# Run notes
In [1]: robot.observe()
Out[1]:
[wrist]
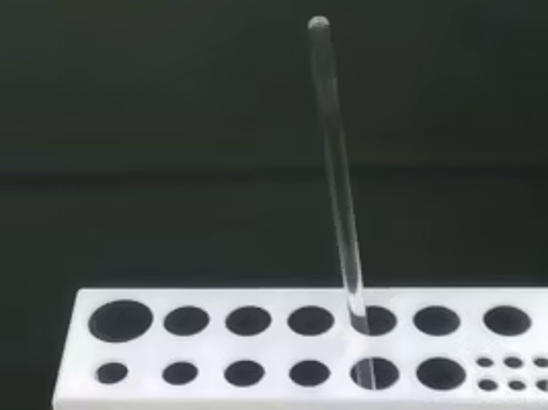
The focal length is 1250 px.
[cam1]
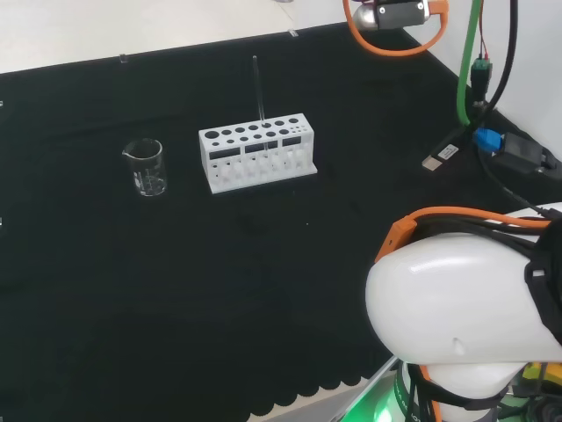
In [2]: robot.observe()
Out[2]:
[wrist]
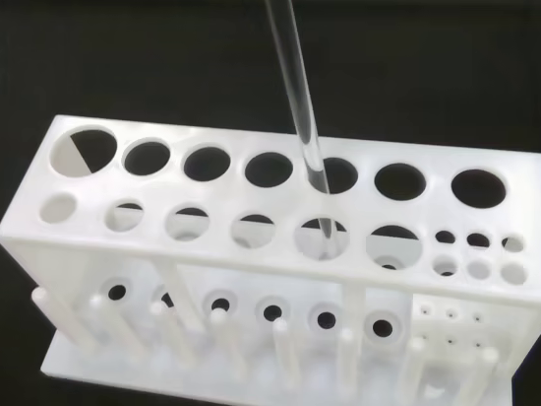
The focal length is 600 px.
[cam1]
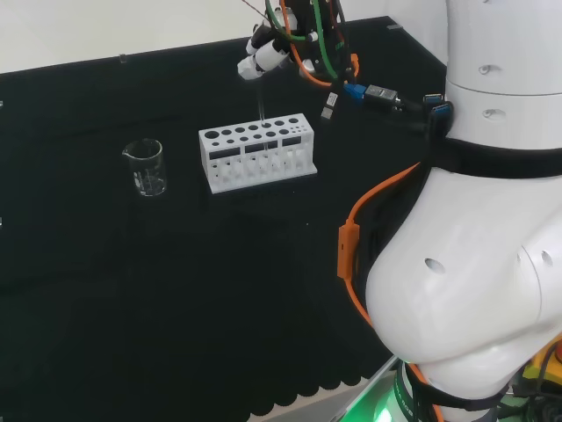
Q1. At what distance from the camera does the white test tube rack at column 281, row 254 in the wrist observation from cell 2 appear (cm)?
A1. about 23.7 cm

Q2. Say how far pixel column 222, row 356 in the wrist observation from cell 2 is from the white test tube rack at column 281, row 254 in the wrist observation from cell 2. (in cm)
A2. about 9.1 cm

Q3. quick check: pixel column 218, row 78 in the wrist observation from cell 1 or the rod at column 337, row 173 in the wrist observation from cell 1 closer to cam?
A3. the rod at column 337, row 173 in the wrist observation from cell 1

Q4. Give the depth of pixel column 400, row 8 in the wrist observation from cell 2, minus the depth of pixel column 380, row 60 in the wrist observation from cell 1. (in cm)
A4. -44.4 cm

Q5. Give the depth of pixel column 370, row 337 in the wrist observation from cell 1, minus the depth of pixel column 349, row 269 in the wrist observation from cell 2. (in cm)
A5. 33.0 cm

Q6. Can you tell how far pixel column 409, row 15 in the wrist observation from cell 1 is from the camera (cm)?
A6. about 93.4 cm

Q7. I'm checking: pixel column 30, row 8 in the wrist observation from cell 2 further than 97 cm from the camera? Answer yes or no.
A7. no

